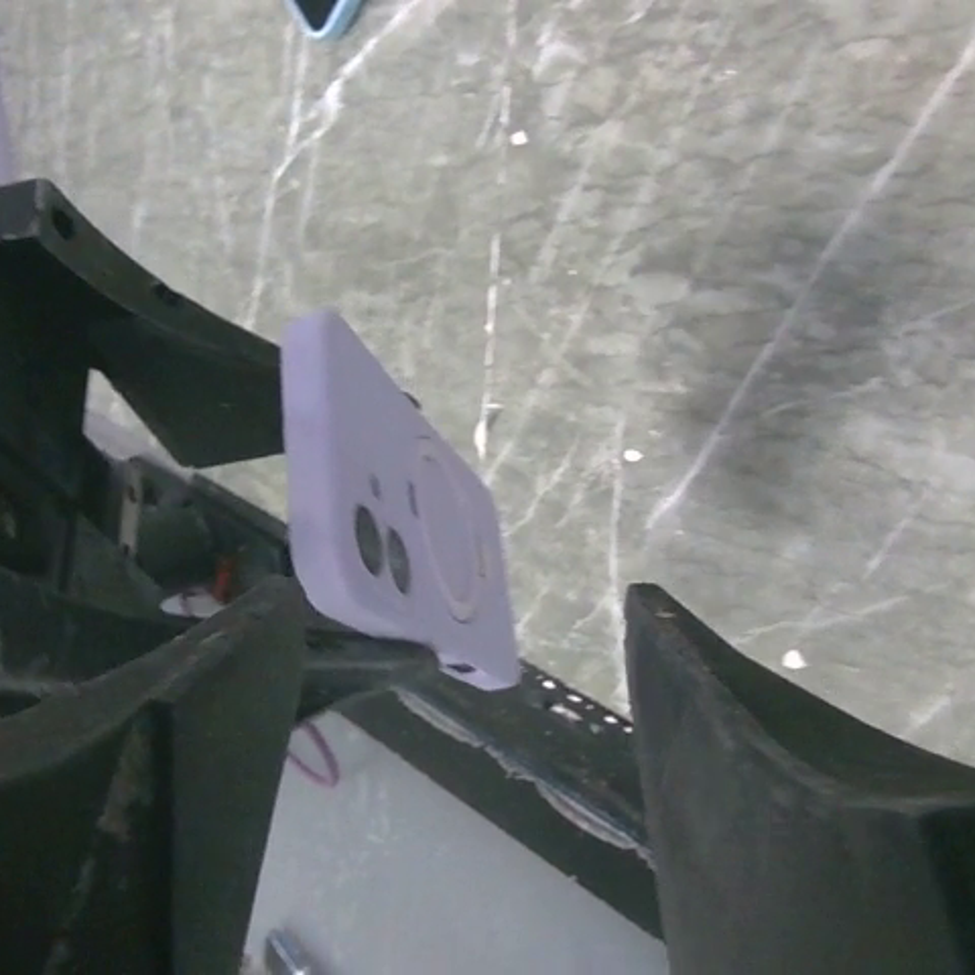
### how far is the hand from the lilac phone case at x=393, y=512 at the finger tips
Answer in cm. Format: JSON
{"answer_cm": 7.0}

